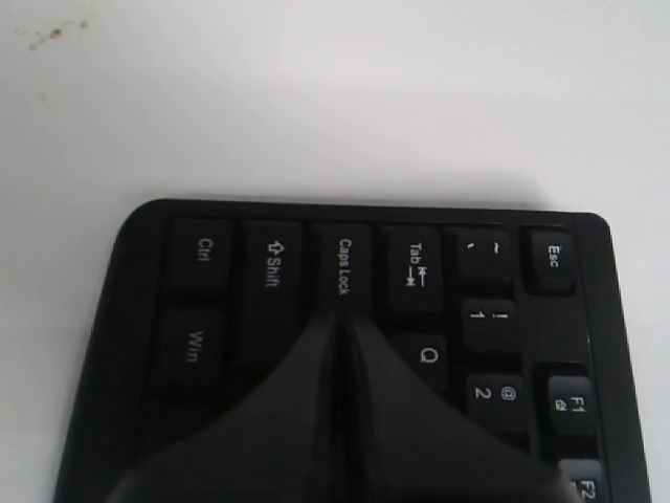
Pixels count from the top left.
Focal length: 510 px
<question>gripper to the keyboard near (494,304): go left or go right? Answer in a sentence.</question>
<answer>Pretty sure it's right.</answer>
<question>How far past the fingertips, in the pointing direction, is the keyboard near (494,304)? Tell me briefly.</question>
<answer>Around 2.0 cm to go.</answer>
